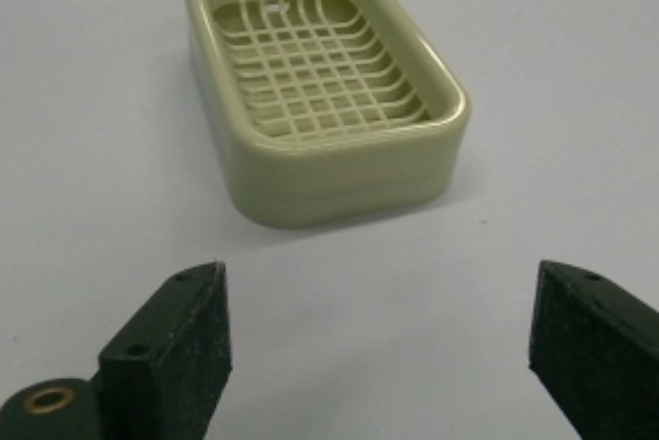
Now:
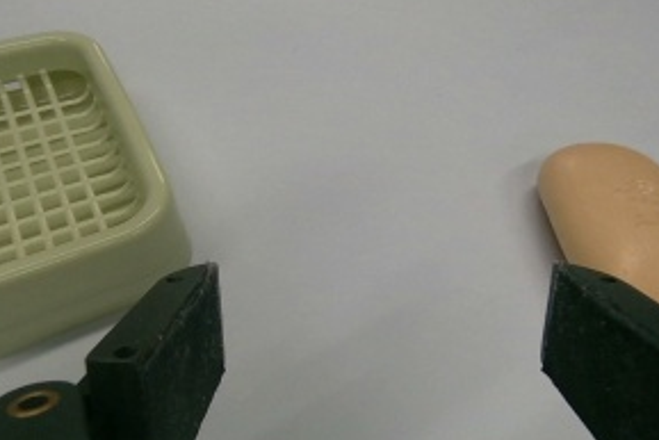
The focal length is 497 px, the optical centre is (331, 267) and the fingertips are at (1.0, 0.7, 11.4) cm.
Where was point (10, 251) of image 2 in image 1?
[313, 134]
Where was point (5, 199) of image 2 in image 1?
[300, 94]
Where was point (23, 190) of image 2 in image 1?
[314, 90]
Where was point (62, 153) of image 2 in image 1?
[342, 65]
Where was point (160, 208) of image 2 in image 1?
[464, 113]
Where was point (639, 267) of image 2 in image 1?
out of view
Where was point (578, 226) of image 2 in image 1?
out of view
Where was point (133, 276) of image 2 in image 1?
[423, 174]
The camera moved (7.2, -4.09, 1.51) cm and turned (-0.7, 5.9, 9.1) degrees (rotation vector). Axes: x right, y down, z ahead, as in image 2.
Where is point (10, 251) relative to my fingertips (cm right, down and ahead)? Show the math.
Same point in image 1: (313, 134)
Lens distortion: small
Corrected for the turn = (313, 134) rotated by (0.7, -5.9, -9.1) degrees = (240, 135)
Disparity in x = 240 − 10 = 230 px
Pixels from centre = 240 − 331 = -91 px
Depth = (focal length × move right − pixels from centre × move ahead) ÷ disparity = (497 × 7.2 − (-91) × 1.51) ÷ 230 = (3578.4 − (-137.41)) ÷ 230 = 3715.81 ÷ 230 = 16.2 cm
Right of the camera = (x − centre x) × depth ÷ focal length = (10 − 331) × 16.2 ÷ 497 = -10.5 cm
Down from the camera = (y − centre y) × depth ÷ focal length = (251 − 267) × 16.2 ÷ 497 = -0.5 cm
From the fingertips = (right, down, depth) − fingertips = (-10.5, -0.5, 16.2) − (1.0, 0.7, 11.4) = (-11.5, -1.2, 4.8) cm
Would the fingertips close on that exact spot? no
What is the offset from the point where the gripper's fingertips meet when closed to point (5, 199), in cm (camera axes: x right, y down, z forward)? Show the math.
Same point in image 1: (300, 94)
Lens distortion: small
Corrected for the turn = (300, 94) rotated by (0.7, -5.9, -9.1) degrees = (220, 96)
Disparity in x = 220 − 5 = 215 px
Pixels from centre = 220 − 331 = -111 px
Depth = (focal length × move right − pixels from centre × move ahead) ÷ disparity = (497 × 7.2 − (-111) × 1.51) ÷ 215 = (3578.4 − (-167.61)) ÷ 215 = 3746.01 ÷ 215 = 17.4 cm
Right of the camera = (x − centre x) × depth ÷ focal length = (5 − 331) × 17.4 ÷ 497 = -11.4 cm
Down from the camera = (y − centre y) × depth ÷ focal length = (199 − 267) × 17.4 ÷ 497 = -2.4 cm
From the fingertips = (right, down, depth) − fingertips = (-11.4, -2.4, 17.4) − (1.0, 0.7, 11.4) = (-12.4, -3.1, 6.0) cm
Would the fingertips close on that exact spot? no
